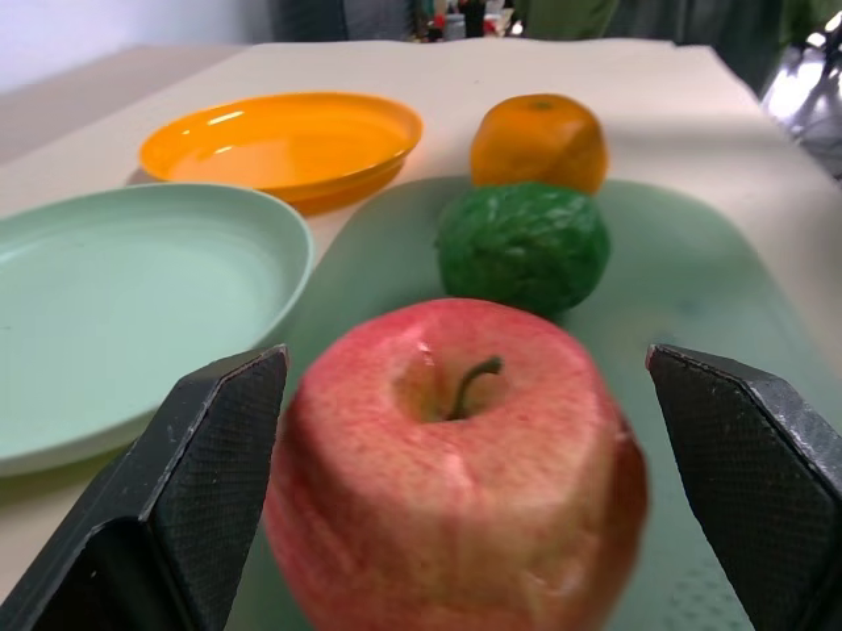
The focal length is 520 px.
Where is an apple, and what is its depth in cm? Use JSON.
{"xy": [453, 487], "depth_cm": 8.0}
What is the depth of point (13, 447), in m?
0.170
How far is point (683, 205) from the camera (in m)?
0.290
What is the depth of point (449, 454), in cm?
8.5
